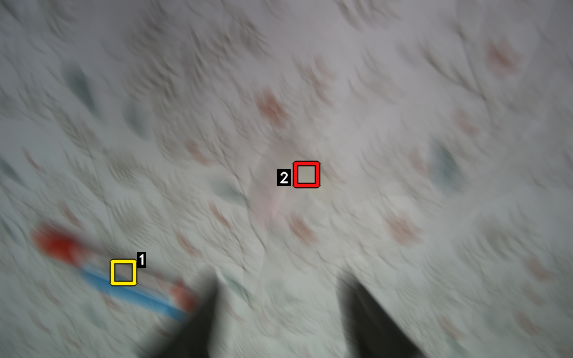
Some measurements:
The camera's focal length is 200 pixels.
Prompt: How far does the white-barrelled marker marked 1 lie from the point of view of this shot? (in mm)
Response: Around 187 mm

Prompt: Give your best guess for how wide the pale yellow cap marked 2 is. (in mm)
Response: Around 16 mm

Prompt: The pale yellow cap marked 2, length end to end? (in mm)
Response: Around 37 mm

